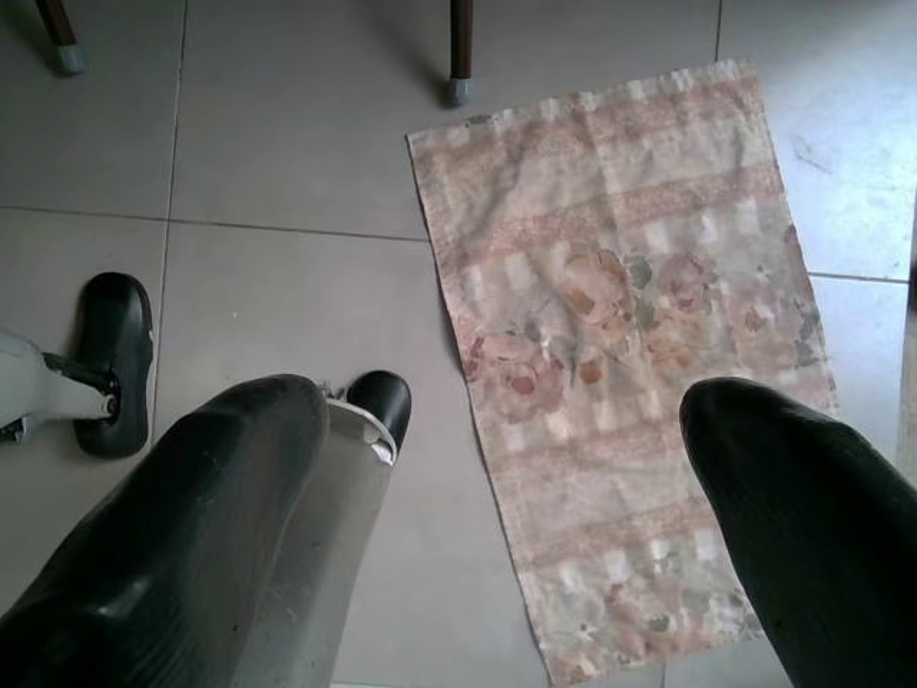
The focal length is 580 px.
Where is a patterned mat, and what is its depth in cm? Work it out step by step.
Location: (616, 359)
Edges: (578, 94), (716, 643)
Span in the image = √((716 − 578)² + (643 − 94)²) = 566 px
Physical span ≈ 62.6 cm
Distance = focal length × physical span ÷ span in the image = 580 × 62.6 ÷ 566 = 64.1 cm
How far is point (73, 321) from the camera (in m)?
0.626
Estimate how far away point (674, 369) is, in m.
0.634
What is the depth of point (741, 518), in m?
0.083
